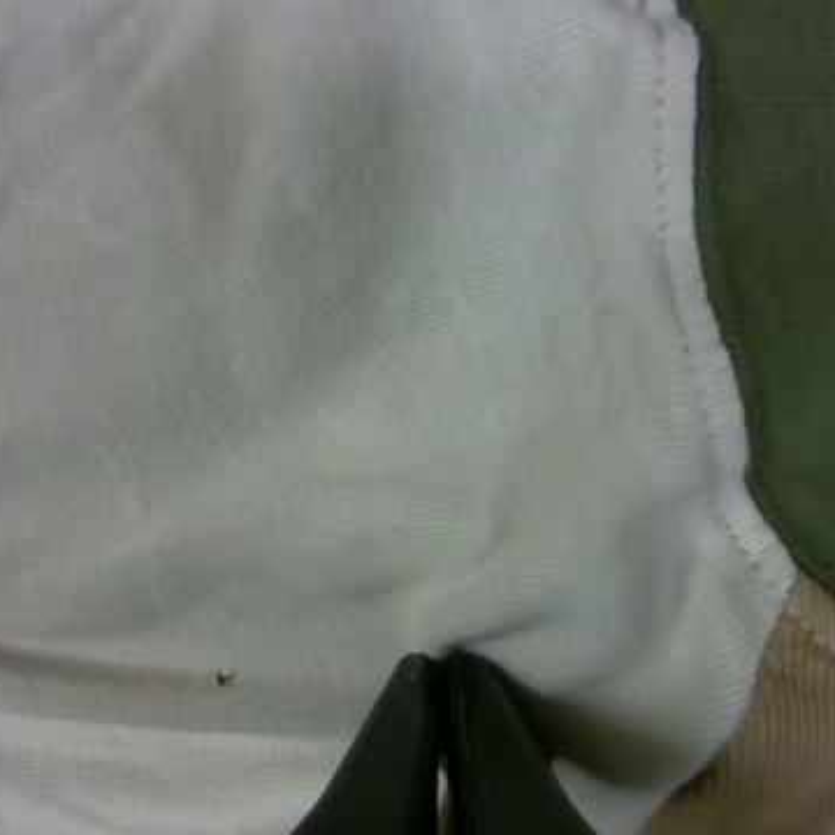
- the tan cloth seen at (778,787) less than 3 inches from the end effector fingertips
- yep
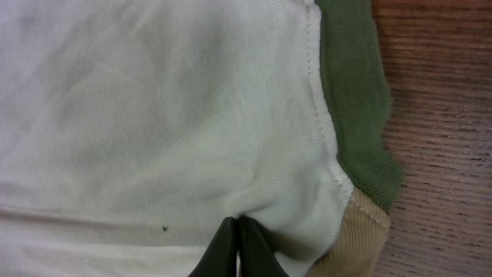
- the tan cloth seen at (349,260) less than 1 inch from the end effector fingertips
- nope
